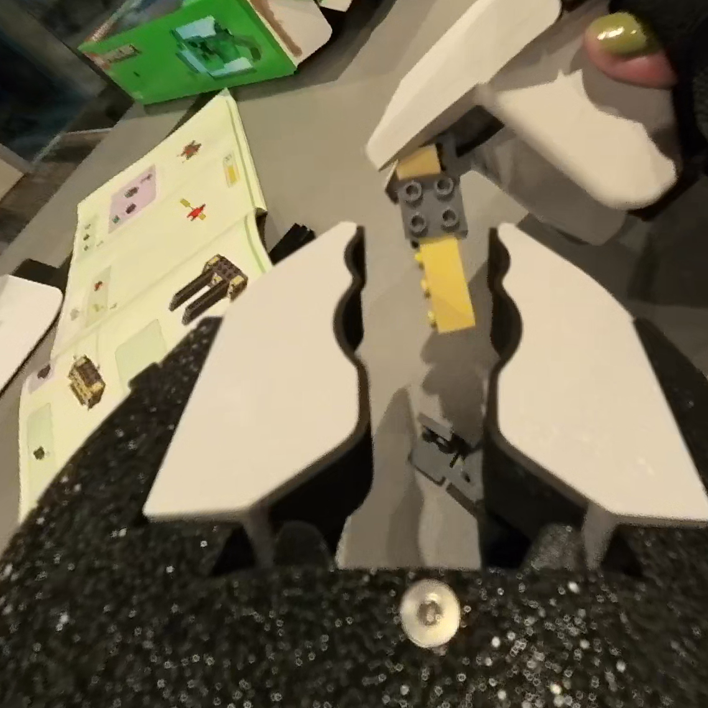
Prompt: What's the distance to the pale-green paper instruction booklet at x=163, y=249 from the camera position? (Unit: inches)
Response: 14.3 inches

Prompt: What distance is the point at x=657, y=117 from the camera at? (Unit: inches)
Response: 3.8 inches

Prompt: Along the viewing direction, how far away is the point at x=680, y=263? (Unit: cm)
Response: 15.7 centimeters

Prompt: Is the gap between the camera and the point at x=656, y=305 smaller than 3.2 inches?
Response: no

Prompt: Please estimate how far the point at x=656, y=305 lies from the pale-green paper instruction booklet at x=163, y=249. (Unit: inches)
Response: 12.4 inches

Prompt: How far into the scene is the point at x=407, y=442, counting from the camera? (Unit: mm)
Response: 193 millimeters

